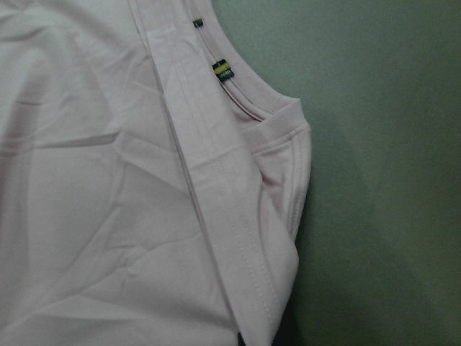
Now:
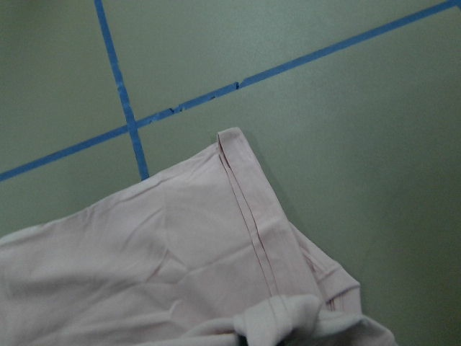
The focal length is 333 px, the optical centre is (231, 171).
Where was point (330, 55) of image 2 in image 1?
out of view
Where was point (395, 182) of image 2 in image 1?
[416, 75]
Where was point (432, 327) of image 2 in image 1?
out of view
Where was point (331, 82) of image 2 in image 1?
out of view
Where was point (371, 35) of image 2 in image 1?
out of view
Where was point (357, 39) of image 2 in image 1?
out of view
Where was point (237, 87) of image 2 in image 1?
out of view
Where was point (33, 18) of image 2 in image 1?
out of view
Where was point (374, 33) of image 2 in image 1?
out of view
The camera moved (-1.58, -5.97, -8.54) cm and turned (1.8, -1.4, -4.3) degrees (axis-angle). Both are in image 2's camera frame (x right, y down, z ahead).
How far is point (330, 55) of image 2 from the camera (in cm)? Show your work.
Match in image 1: out of view, so can't triangulate
Depth ≈ 37.2 cm
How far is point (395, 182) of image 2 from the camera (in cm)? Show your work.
Match in image 1: (416, 75)
Lens distortion: small
Without the rotation = (416, 75) rotated by (-1.8, 1.4, 4.3) degrees = (432, 99)
Shift in y = 99 - 182 = -83 px
Pixels from centre = 99 - 171 = -72 px
Depth = (focal length · move down - pixels from centre · move ahead) / shift = (333 · (-5.97) - (-72) · (-8.54)) / (-83) = (-1988.01 - 614.88) / (-83) = -2602.89 / (-83) = 31.4 cm
